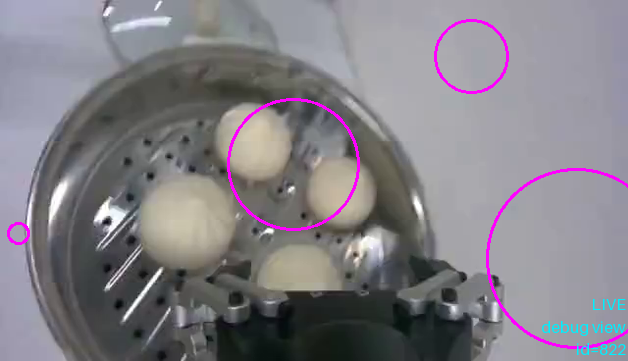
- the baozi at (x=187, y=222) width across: 7 cm
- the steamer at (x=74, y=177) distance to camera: 24 cm
